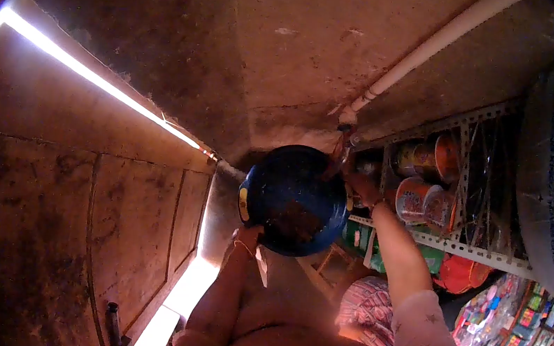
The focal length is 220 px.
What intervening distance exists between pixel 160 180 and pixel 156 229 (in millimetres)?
147

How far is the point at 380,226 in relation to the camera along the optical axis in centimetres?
41.4

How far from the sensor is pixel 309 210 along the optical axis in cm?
64.8

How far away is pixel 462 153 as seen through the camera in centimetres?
32.6

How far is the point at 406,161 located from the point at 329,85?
1.282 ft

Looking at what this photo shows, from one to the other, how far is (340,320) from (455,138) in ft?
2.602

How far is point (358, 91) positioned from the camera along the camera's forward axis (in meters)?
0.362

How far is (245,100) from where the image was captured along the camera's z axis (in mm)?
433

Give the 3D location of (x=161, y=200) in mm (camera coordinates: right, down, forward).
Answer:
(-324, 70, 537)

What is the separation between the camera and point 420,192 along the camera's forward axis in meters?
0.467

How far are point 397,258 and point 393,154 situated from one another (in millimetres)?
435

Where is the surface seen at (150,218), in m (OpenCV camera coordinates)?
(-0.333, 0.111, 0.487)

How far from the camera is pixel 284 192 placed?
64.4 cm

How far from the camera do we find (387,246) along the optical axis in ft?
1.189

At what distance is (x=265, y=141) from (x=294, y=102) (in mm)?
448

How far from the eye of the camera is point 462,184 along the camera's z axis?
1.047 ft

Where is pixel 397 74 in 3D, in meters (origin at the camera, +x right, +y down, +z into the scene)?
(0.175, -0.150, 0.257)
